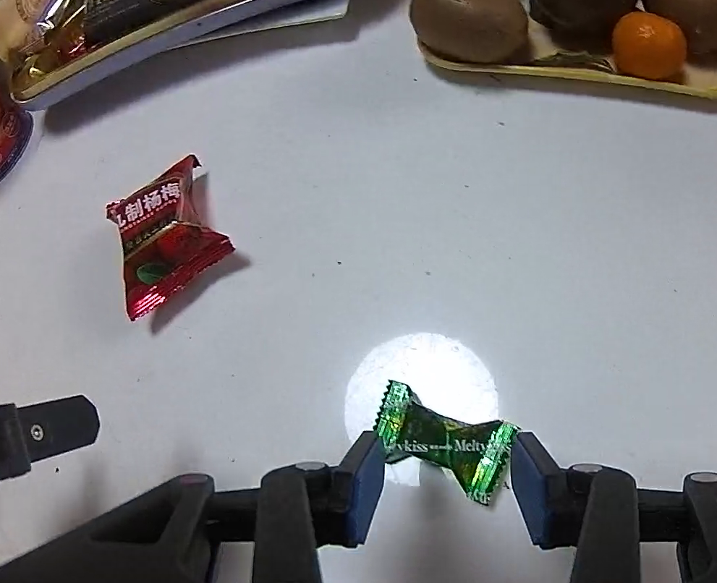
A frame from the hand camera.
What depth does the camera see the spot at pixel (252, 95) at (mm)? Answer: 313
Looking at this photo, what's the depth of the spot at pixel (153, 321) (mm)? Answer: 273
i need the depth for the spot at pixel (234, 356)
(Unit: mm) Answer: 252
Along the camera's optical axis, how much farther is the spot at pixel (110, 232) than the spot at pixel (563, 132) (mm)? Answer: 56
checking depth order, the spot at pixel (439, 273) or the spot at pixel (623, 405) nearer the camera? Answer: spot at pixel (623, 405)
